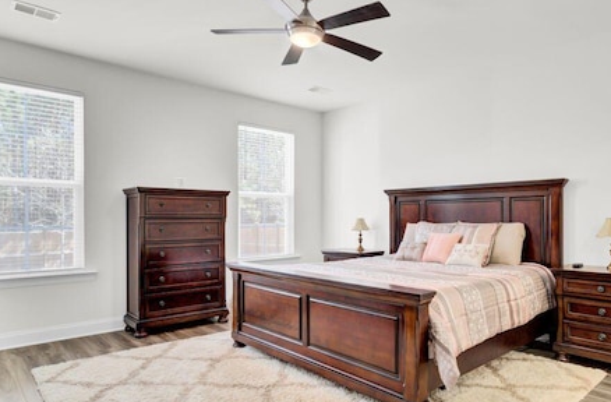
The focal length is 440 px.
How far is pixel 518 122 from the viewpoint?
4.31 metres

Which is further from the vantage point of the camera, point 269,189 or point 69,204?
point 269,189

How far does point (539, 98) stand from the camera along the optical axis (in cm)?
416

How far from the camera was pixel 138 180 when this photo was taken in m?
5.03

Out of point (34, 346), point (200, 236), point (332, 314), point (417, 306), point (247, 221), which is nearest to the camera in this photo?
point (417, 306)

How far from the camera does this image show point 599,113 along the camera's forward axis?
12.3 ft

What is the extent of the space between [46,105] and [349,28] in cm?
296

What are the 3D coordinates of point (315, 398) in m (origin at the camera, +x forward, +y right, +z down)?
(2.76, 0.07, 1.27)

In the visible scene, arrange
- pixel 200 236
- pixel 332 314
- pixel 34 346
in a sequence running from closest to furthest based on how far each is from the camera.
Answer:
pixel 332 314
pixel 34 346
pixel 200 236

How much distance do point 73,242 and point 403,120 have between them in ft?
12.8

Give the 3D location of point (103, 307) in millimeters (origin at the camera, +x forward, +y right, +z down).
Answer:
(4725, -2076, 1122)

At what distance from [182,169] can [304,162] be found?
73.1 inches

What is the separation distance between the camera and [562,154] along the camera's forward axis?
3.98 m

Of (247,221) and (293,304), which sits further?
(247,221)

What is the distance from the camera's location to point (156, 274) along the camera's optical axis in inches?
181

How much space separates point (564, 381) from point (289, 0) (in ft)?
11.2

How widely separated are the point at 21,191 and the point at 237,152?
7.71 ft

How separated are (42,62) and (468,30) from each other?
3890mm

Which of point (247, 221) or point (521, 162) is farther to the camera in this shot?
point (247, 221)

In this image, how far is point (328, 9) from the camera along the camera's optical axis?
348cm

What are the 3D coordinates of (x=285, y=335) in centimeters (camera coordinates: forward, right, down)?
(341, -15, 106)

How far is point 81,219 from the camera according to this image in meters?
4.65

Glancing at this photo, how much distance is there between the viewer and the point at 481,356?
2.90 meters
